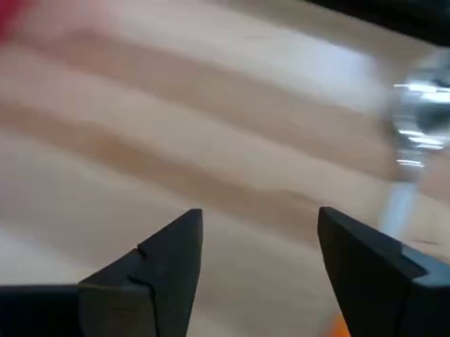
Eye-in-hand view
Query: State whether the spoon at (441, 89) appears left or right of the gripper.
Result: right
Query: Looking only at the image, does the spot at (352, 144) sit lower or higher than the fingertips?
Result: higher
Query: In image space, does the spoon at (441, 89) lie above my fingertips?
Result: yes
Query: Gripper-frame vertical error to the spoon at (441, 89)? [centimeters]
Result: 3.8 centimeters up
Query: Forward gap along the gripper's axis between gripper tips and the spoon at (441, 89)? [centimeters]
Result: ~8.1 centimeters
